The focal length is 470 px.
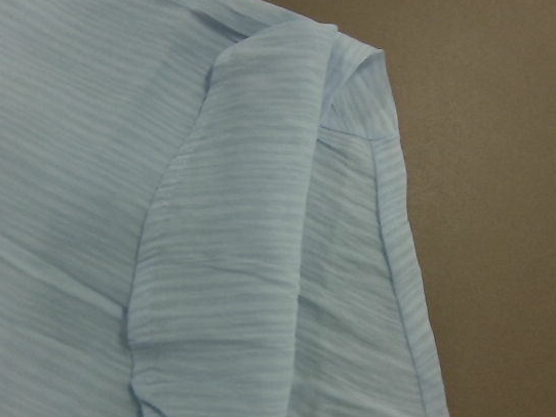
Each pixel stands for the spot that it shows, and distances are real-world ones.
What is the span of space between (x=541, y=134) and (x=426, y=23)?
0.087 m

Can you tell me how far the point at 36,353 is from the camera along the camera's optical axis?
0.187 m

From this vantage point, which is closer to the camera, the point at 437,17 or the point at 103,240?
the point at 103,240

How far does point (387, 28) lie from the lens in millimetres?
262

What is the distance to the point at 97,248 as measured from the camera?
0.668 feet

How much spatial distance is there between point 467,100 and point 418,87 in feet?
0.092

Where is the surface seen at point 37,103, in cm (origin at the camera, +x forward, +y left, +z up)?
(21.7, 11.2, 4.9)

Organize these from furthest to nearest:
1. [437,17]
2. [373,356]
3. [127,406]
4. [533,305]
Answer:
[437,17] → [533,305] → [373,356] → [127,406]

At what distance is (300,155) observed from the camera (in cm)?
21.9

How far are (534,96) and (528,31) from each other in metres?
0.044

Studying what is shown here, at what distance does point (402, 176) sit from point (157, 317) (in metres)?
0.135

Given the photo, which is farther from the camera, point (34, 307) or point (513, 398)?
point (513, 398)

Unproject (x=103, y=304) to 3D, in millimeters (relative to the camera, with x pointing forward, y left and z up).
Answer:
(198, 73, -41)

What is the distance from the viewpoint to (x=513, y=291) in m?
0.232

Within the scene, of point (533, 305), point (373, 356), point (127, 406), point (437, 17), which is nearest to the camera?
point (127, 406)

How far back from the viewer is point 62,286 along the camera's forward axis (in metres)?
0.196

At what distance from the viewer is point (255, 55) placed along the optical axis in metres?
0.237

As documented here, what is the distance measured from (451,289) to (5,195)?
0.679ft

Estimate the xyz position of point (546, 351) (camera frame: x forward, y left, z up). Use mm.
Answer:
(226, -125, -67)

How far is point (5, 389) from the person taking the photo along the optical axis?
0.599ft

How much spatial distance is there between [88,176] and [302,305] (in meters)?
0.112

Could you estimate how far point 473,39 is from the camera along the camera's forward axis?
10.64 inches

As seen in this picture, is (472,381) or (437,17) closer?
(472,381)
